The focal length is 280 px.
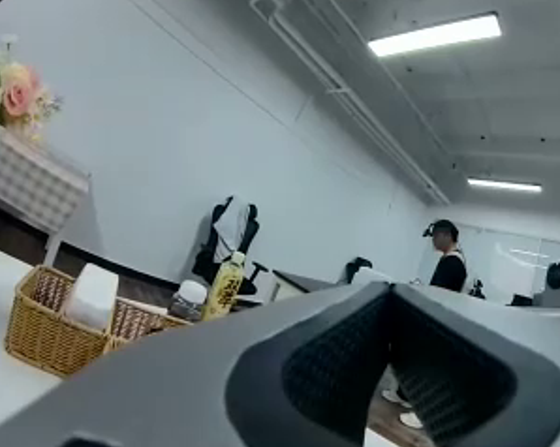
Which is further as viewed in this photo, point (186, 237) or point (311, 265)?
point (311, 265)

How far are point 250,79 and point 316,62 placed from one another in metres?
0.76

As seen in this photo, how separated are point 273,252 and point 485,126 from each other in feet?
12.45

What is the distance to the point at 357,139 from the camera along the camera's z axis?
4.02 m

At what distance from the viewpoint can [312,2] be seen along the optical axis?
243.6cm

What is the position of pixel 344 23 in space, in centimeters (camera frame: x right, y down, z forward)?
(60.5, -229.0, 269.3)

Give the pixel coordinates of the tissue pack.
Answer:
[91,297]

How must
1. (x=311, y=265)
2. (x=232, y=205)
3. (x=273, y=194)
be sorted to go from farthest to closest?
(x=311, y=265), (x=273, y=194), (x=232, y=205)

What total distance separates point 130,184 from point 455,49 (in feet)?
12.49

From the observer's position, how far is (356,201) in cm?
425.5

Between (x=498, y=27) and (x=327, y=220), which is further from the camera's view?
(x=327, y=220)

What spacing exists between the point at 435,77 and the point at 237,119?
108.33 inches

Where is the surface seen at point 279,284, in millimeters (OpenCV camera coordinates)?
(-15, 453, 2226)

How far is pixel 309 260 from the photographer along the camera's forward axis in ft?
13.04

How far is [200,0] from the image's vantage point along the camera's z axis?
2.43 metres

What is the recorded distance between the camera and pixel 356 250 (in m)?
4.46

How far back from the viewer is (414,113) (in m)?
3.87

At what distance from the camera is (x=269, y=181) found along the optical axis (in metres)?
3.40
